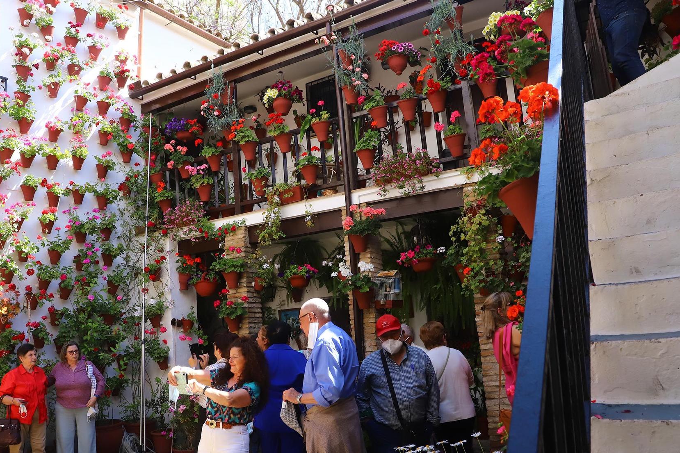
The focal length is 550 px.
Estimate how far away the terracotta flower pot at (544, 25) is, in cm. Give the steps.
Opposite edges: (550, 7), (548, 40)
Actual size ~ 34.1 cm
Size in pixels = sqrt((550 - 548)**2 + (40 - 7)**2) = 33 px
Depth = focal length * actual size / size in pixels = 550 * 34.1 / 33 = 568.3 cm
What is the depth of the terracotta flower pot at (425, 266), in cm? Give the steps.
Opposite edges: (411, 265), (433, 263)
Actual size ~ 31.4 cm
Size in pixels = sqrt((433 - 411)**2 + (265 - 263)**2) = 22 px
Depth = focal length * actual size / size in pixels = 550 * 31.4 / 22 = 785.0 cm
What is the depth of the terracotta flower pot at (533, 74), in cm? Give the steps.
Opposite edges: (520, 80), (548, 72)
Actual size ~ 28.8 cm
Size in pixels = sqrt((548 - 520)**2 + (80 - 72)**2) = 29 px
Depth = focal length * actual size / size in pixels = 550 * 28.8 / 29 = 546.2 cm
